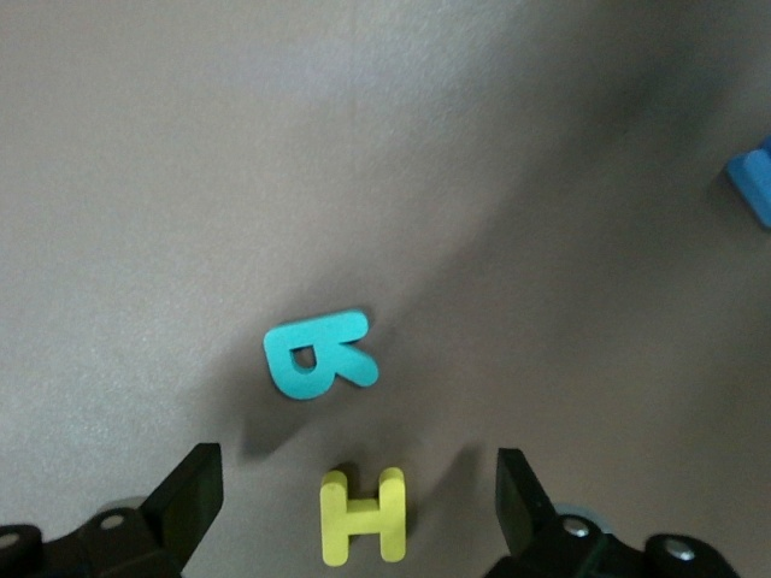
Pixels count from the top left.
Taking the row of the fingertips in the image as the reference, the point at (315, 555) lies below it.
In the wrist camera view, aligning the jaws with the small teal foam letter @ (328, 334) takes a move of 0.4 in to the left and 2.0 in up.
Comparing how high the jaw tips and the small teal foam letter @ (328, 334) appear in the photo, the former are lower.
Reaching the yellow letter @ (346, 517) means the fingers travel 0.2 in to the left, 0.5 in down and 0.3 in back.
